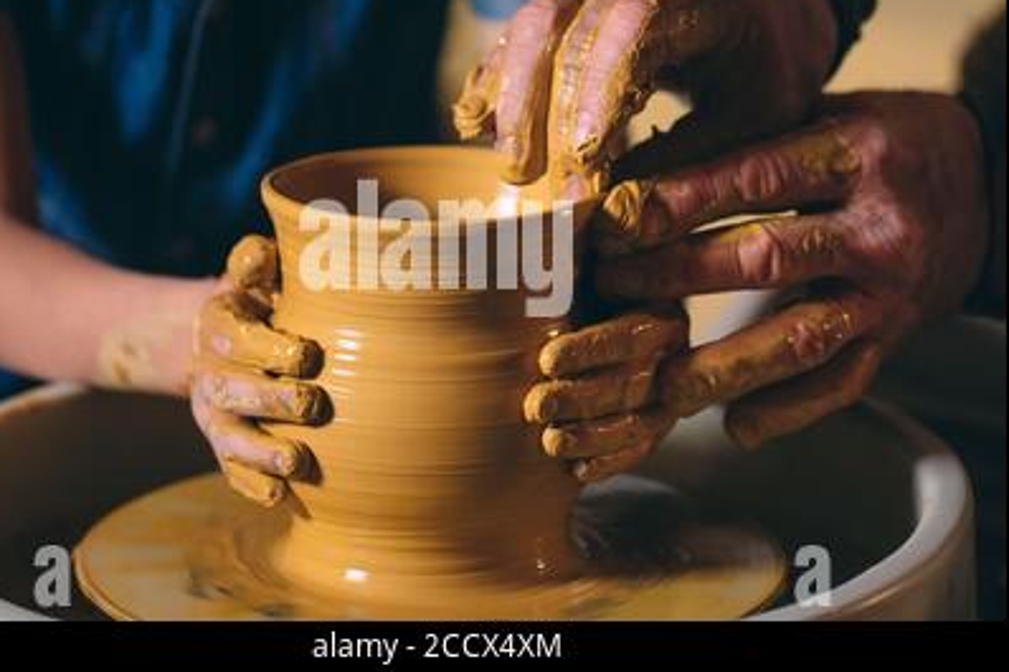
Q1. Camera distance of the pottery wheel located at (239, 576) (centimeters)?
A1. 110.4cm

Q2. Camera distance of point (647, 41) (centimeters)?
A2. 105.5cm

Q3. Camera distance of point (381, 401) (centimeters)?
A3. 103.3cm

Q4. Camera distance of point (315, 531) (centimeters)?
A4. 108.8cm

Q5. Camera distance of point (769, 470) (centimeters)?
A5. 126.3cm

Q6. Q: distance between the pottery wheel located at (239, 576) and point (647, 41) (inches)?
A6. 11.0in

